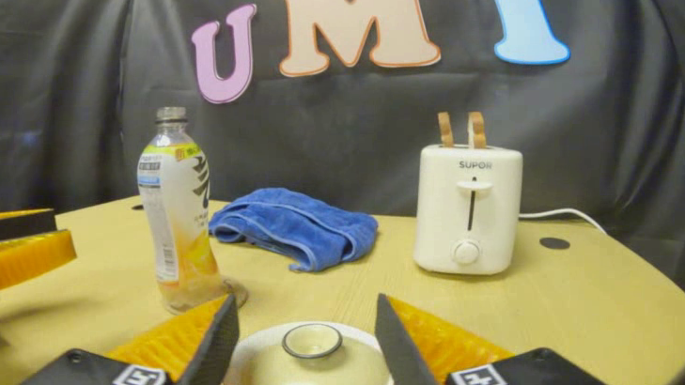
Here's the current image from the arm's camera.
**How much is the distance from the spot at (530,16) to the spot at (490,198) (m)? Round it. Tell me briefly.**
Best guess: 0.55 m.

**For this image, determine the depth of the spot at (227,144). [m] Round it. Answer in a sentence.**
I'd say 0.83 m.

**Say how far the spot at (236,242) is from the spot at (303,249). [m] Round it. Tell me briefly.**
About 0.15 m, straight-line.

